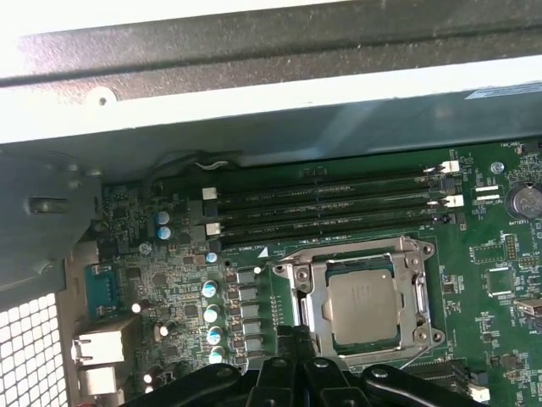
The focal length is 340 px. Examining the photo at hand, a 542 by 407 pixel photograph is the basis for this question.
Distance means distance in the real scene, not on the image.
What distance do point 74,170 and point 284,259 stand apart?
0.405ft

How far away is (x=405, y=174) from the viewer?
0.685ft

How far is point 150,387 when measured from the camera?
0.637ft

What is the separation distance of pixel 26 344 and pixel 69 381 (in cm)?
3.8

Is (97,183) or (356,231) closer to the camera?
(97,183)

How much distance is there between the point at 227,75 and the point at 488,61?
0.049 m

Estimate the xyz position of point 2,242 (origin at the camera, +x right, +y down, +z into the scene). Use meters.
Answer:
(-0.089, 0.012, 0.110)

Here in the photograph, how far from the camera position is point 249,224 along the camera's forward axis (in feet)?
0.681

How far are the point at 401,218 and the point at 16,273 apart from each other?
0.646 feet

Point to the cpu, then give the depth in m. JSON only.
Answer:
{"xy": [364, 308], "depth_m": 0.201}

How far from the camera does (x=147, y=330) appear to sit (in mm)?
207

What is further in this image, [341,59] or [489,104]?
[489,104]

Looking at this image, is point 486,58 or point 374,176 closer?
point 486,58

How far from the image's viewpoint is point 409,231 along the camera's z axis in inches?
8.29

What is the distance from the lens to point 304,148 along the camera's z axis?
0.608 ft

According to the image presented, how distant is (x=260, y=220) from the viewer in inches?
8.19

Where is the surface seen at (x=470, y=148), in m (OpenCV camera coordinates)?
(0.128, -0.038, 0.213)

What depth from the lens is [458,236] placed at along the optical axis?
0.212 m
